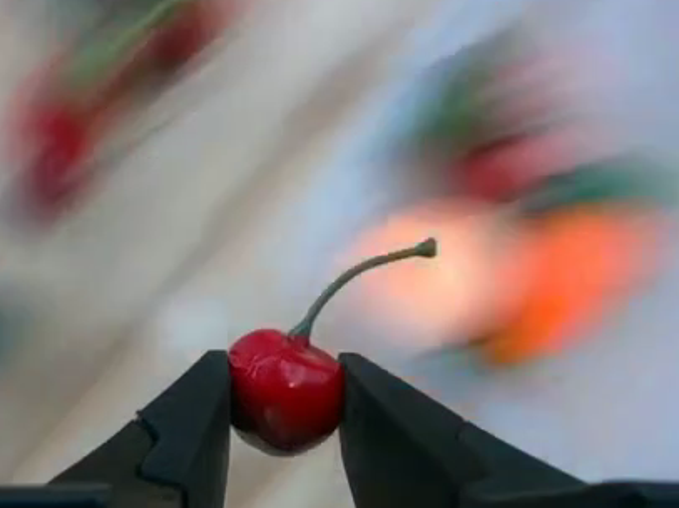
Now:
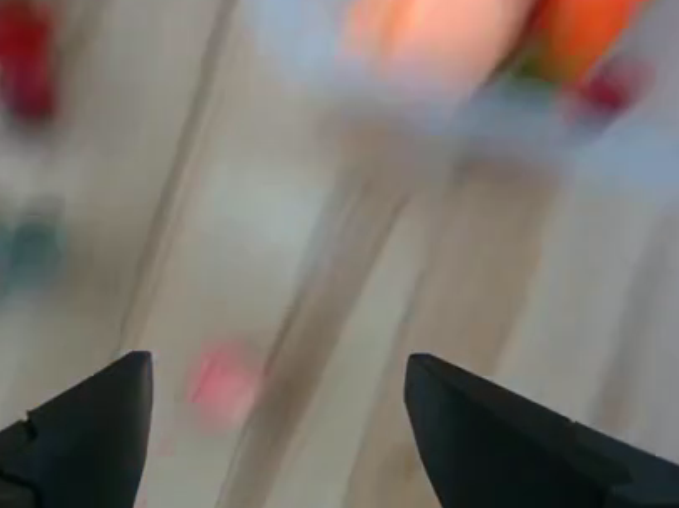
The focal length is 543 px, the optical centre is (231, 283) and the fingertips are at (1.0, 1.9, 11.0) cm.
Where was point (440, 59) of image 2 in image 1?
[413, 317]
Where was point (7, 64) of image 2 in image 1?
[44, 154]
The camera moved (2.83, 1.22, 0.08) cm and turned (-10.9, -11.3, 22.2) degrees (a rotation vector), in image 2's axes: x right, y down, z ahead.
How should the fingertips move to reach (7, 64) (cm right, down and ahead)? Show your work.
In image 1: (44, 154)
Lens distortion: small
With the camera's turn undone = (44, 154) rotated by (10.9, 11.3, -22.2) degrees = (95, 113)
Disparity in x = 95 - 7 = 88 px
Pixels from centre = 95 - 231 = -136 px
Depth = (focal length * move right - pixels from centre * move ahead) / disparity = (543 * 2.83 - (-136) * 0.08) / 88 = (1536.69 - (-10.88)) / 88 = 1547.57 / 88 = 17.6 cm
Right of the camera = (x - centre x) * depth / focal length = (7 - 231) * 17.6 / 543 = -7.3 cm
Down from the camera = (y - centre y) * depth / focal length = (64 - 283) * 17.6 / 543 = -7.1 cm
From the fingertips = (right, down, depth) - fingertips = (-7.3, -7.1, 17.6) - (1.0, 1.9, 11.0) = (-8.3, -9.0, 6.6) cm
Between the fingers? no
